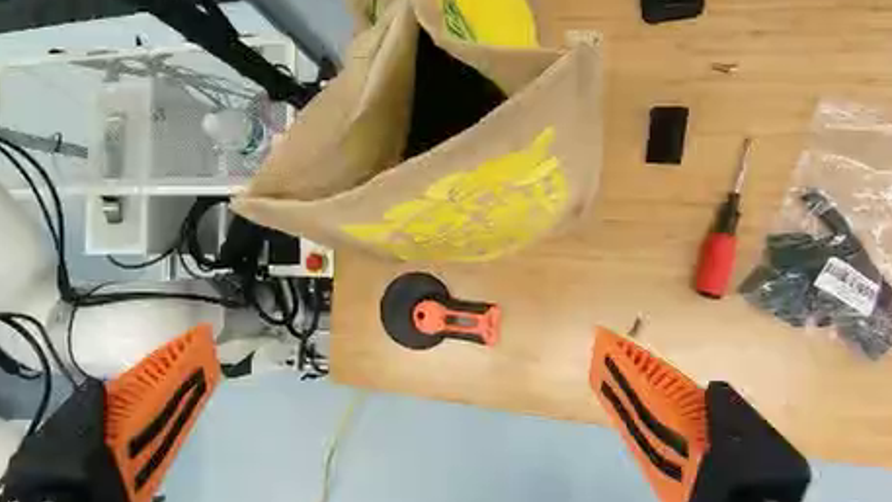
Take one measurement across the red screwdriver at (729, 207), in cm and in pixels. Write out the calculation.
Real size ≈ 17.4 cm
Endpoints: (708, 295), (746, 140)
Size in pixels = √((746 − 708)² + (295 − 140)²) = 160 px
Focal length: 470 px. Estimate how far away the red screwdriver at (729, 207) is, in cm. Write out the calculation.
Depth = focal length × real size / size in pixels = 470 × 17.4 / 160 = 51.1 cm
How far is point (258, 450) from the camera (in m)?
1.387
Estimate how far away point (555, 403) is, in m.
0.534
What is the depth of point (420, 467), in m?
1.252
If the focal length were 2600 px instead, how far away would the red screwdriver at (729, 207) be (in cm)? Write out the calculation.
Depth = focal length × real size / size in pixels = 2600 × 17.4 / 160 = 282.7 cm
